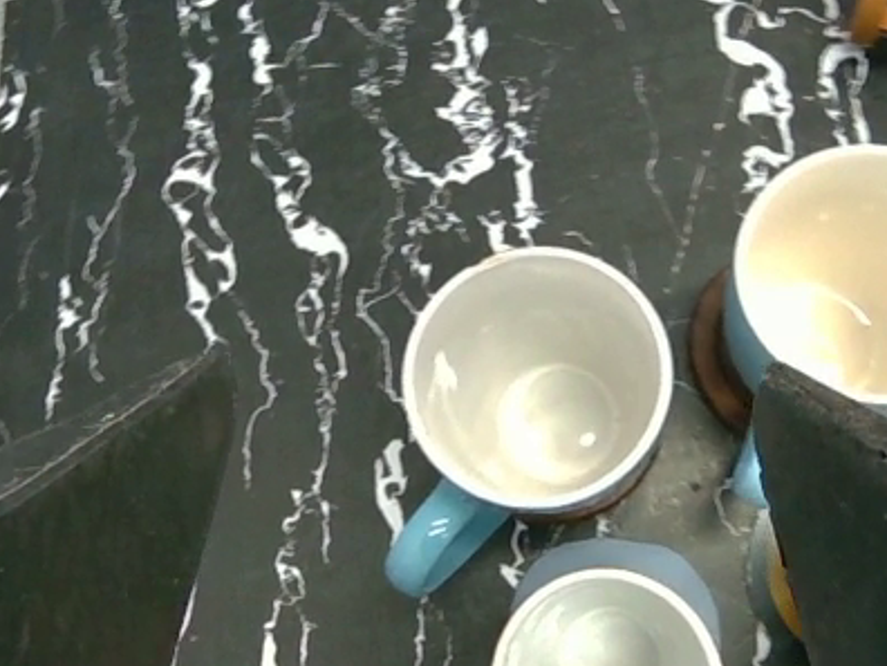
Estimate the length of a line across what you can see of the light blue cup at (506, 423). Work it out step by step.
Real span ≈ 7.6 cm
Edge pixels: (407, 415), (657, 436)
Span in the image = √((657 - 407)² + (436 - 415)²) = 251 px
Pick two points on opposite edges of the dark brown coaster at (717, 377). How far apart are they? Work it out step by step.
Real span ≈ 5.9 cm
Edge pixels: (704, 287), (729, 426)
Span in the image = √((729 - 704)² + (426 - 287)²) = 141 px
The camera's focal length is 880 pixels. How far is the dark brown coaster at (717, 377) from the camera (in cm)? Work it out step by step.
Depth = focal length × real span / span in the image = 880 × 5.9 / 141 = 36.8 cm
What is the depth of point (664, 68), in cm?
41.9
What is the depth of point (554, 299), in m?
0.31
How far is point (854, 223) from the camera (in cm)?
30.4
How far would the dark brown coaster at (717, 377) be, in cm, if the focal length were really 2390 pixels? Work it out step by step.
Depth = focal length × real span / span in the image = 2390 × 5.9 / 141 = 100.0 cm
